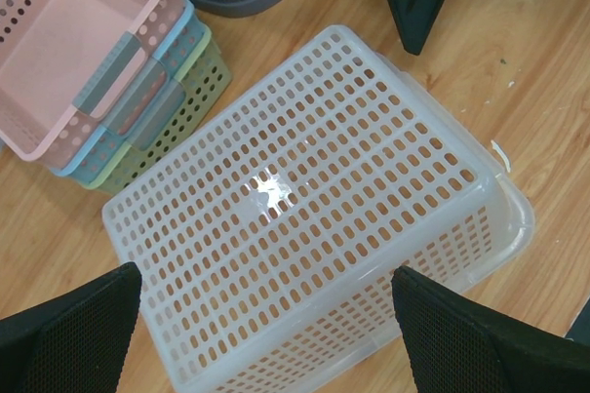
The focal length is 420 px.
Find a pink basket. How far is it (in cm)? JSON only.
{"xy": [33, 44], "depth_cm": 54.1}
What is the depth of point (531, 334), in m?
0.086
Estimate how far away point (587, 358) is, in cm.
6.9
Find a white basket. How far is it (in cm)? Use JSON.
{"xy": [333, 185], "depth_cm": 31.3}
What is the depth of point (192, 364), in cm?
31.3
